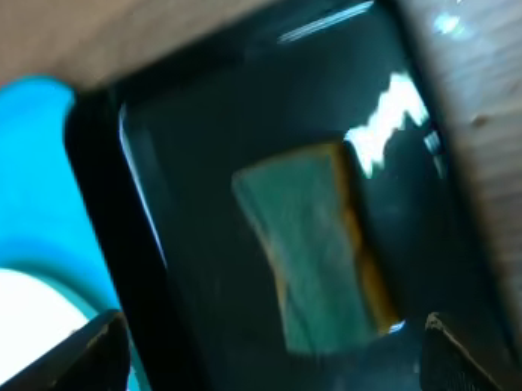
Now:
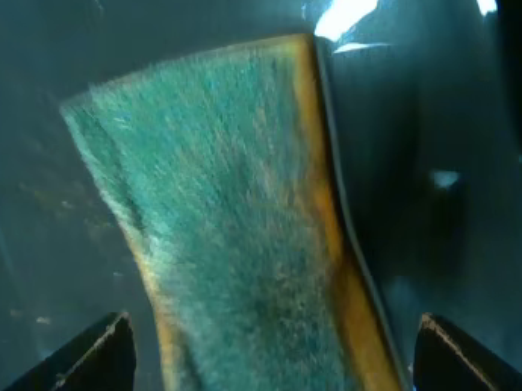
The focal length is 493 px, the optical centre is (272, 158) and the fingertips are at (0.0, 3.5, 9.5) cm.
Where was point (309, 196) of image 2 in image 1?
[342, 218]
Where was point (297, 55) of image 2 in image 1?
[332, 151]
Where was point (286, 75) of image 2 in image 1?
[327, 161]
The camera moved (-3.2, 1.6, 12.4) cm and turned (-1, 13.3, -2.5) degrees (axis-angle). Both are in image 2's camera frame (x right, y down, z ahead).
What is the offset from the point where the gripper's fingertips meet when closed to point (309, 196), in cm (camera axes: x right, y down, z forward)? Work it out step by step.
Same point in image 1: (342, 218)
Lens distortion: small
Without the rotation = (342, 218) rotated by (1, -13.3, 2.5) degrees = (224, 209)
Parallax in x = 224 − 309 = -85 px
Pixels from centre = 224 − 272 = -48 px
Depth = (focal length × move right − pixels from centre × move ahead) ÷ parallax = (493 × (-3.2) − (-48) × 12.4) ÷ (-85) = (-1577.6 − (-595.2)) ÷ (-85) = -982.4 ÷ (-85) = 11.6 cm
Right of the camera = (x − centre x) × depth ÷ focal length = (309 − 272) × 11.6 ÷ 493 = 0.9 cm
Down from the camera = (y − centre y) × depth ÷ focal length = (196 − 158) × 11.6 ÷ 493 = 0.9 cm
Offset = (right, down, depth) − fingertips = (0.9, 0.9, 11.6) − (0.0, 3.5, 9.5) = (0.9, -2.6, 2.1) cm
Between the fingers? no
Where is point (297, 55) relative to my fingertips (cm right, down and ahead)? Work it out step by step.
Same point in image 1: (332, 151)
Lens distortion: small
Without the rotation = (332, 151) rotated by (1, -13.3, 2.5) degrees = (218, 142)
Parallax in y = 142 − 55 = 87 px
Pixels from centre = 142 − 158 = -16 px
Depth = (focal length × move down − pixels from centre × move ahead) ÷ parallax = (493 × 1.6 − (-16) × 12.4) ÷ 87 = (788.8 − (-198.4)) ÷ 87 = 987.2 ÷ 87 = 11.3 cm
Right of the camera = (x − centre x) × depth ÷ focal length = (297 − 272) × 11.3 ÷ 493 = 0.6 cm
Down from the camera = (y − centre y) × depth ÷ focal length = (55 − 158) × 11.3 ÷ 493 = -2.4 cm
Offset = (right, down, depth) − fingertips = (0.6, -2.4, 11.3) − (0.0, 3.5, 9.5) = (0.6, -5.9, 1.8) cm
Between the fingers? no
